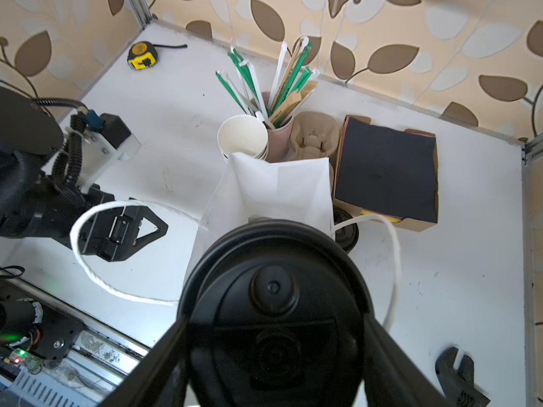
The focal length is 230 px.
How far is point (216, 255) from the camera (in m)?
0.089
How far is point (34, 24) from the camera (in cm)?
50.7
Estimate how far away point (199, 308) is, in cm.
8.3
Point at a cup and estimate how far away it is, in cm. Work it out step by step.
Position in the image: (242, 136)
Edge pixels: (217, 139), (268, 135)
Size in the image = sqrt((268 - 217)^2 + (139 - 135)^2) = 51 px
Actual size: about 9.3 cm
Depth = focal length * actual size / size in the image = 230 * 9.3 / 51 = 41.9 cm
